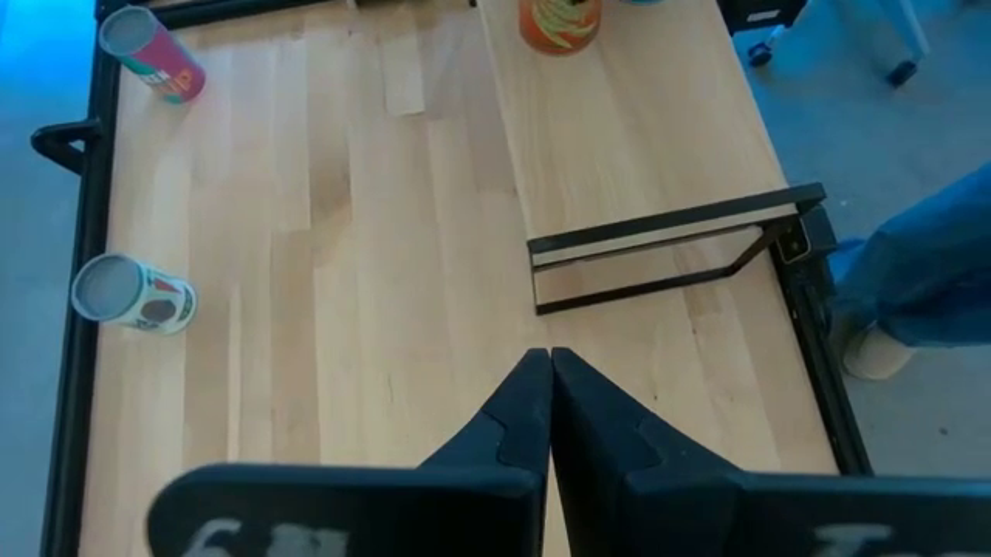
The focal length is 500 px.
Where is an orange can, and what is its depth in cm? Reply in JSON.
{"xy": [559, 22], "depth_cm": 39.3}
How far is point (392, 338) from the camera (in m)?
0.515
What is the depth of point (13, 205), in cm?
164.5
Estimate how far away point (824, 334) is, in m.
0.478
